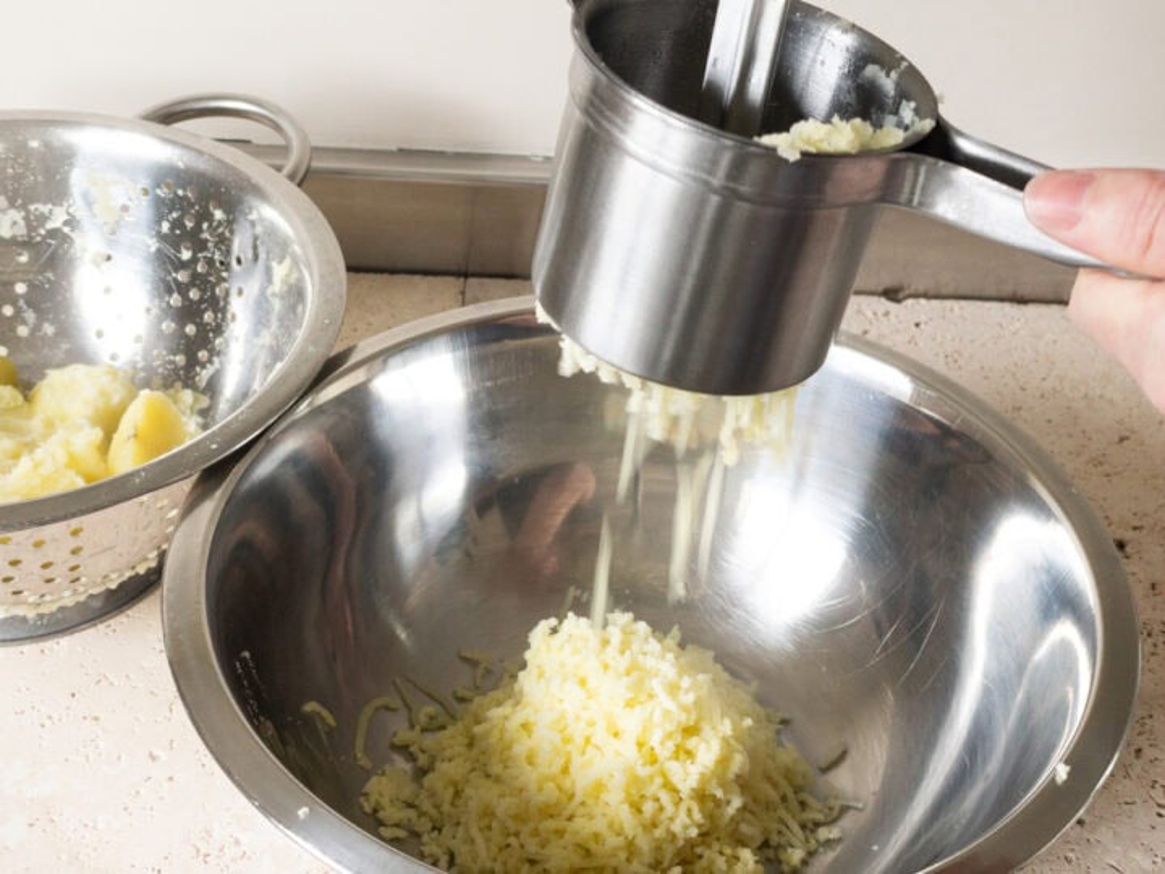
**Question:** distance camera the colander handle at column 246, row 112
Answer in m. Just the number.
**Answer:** 0.684

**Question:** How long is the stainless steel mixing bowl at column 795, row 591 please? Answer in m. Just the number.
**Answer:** 0.313

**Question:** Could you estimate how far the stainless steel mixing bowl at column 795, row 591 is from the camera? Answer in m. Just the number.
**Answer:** 0.669

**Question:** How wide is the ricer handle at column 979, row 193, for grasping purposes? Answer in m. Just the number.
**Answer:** 0.022

